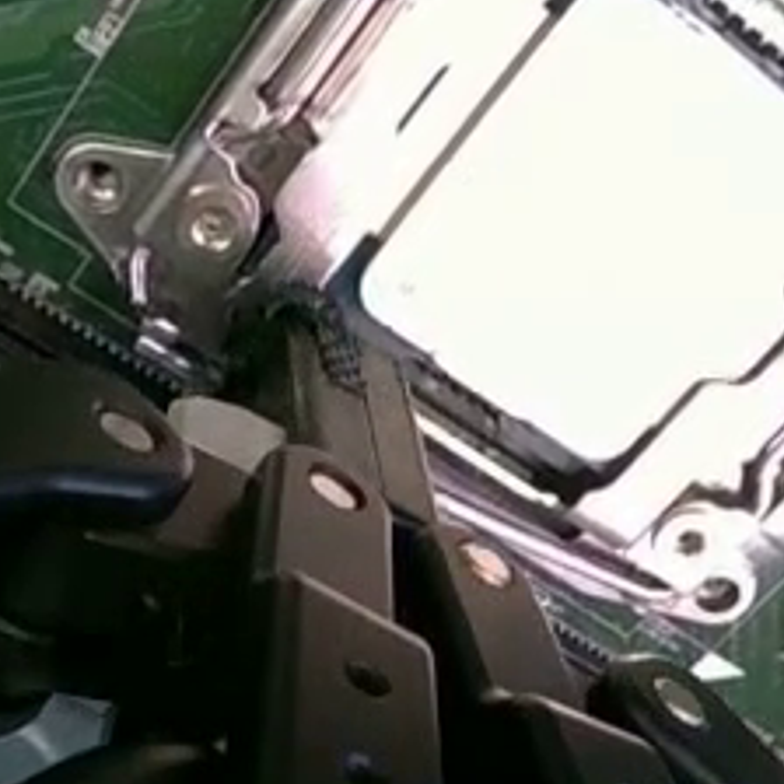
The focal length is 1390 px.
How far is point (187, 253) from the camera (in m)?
0.15
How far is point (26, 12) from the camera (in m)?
0.15
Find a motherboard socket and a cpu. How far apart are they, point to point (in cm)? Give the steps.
Motherboard socket: at (260, 113), depth ≈ 14.5 cm
Cpu: at (610, 218), depth ≈ 14.8 cm
Gap in the image plane ≈ 3.9 cm
Depth gap = 14.8 - 14.5 = 0.3 cm
Straight-line distance = √(gap in the image plane² + depth gap²) = √(3.9² + 0.3²) = 3.9 cm
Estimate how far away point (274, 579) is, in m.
0.10
